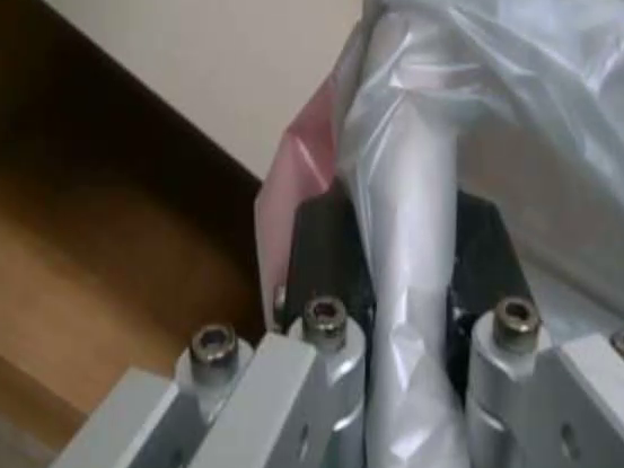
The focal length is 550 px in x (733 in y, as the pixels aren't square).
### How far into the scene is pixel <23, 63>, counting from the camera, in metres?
0.483 metres

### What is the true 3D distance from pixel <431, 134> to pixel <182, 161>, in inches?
22.3 inches

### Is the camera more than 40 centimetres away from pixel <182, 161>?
yes

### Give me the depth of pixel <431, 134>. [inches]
4.5 inches

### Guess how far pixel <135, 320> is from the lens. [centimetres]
50.0 centimetres

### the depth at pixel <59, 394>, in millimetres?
431 millimetres

